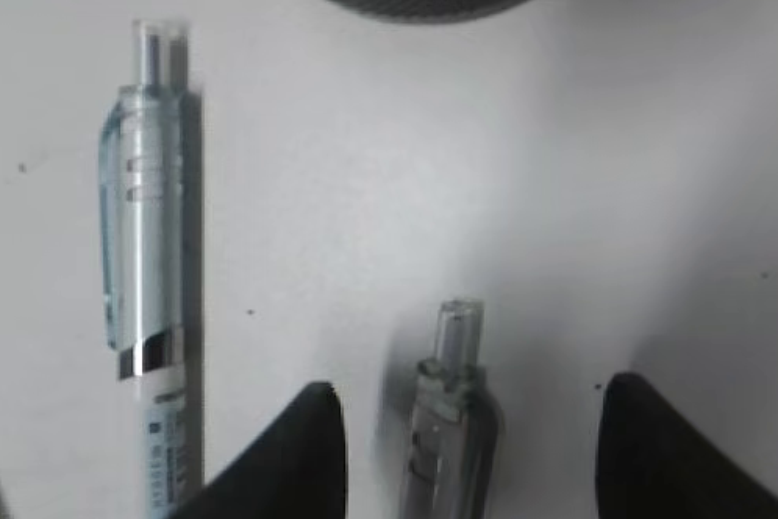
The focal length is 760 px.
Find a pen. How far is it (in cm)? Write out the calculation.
Pixel: (441, 482)
Opposite edges: (401, 489), (487, 500)
Span in the image = √((487 − 401)² + (500 − 489)²) = 87 px
Actual span ≈ 1.5 cm
Depth = focal length × actual span / span in the image = 760 × 1.5 / 87 = 13.1 cm
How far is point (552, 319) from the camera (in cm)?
12.7
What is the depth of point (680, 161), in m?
0.121
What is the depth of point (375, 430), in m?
0.134
